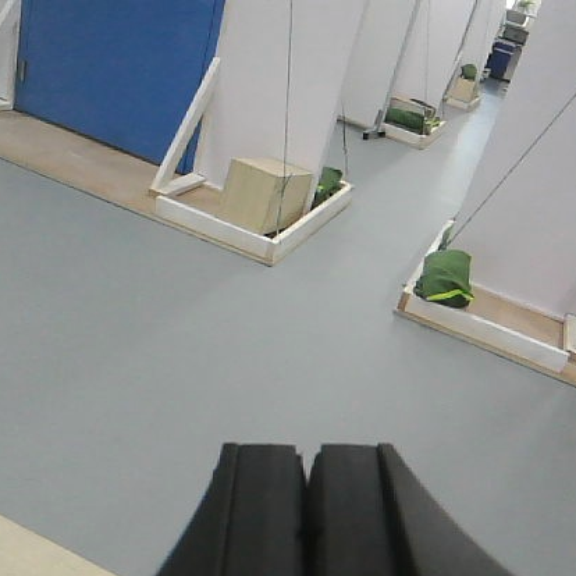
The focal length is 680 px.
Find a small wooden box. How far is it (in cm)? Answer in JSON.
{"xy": [267, 192], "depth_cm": 260.7}
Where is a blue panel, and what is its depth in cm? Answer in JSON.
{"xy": [120, 63], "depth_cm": 310.0}
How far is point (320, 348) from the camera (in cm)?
215.7
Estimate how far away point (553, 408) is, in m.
2.229
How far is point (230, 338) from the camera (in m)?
2.061
